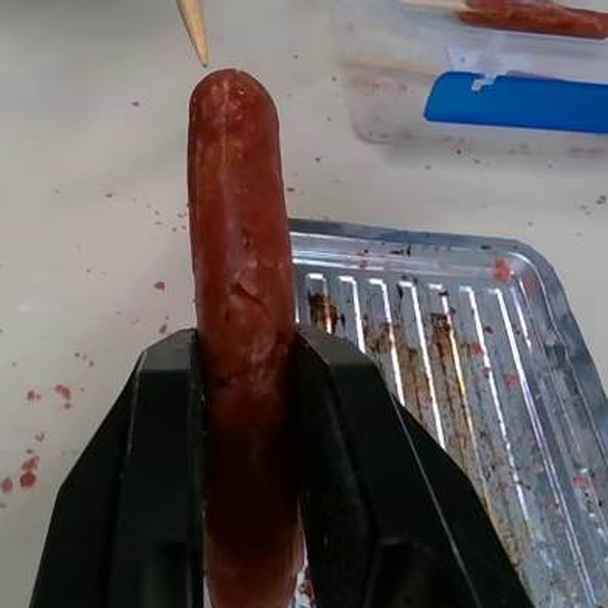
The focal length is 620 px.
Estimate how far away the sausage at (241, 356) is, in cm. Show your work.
Physical span: about 1.2 cm
Endpoints: (202, 358), (289, 354)
Span in pixels = sqrt((289 - 202)^2 + (358 - 354)^2) = 87 px
Distance from the camera = focal length * physical span / span in pixels = 620 * 1.2 / 87 = 8.6 cm
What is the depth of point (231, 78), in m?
0.104
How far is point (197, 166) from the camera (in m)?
0.100
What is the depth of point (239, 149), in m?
0.098
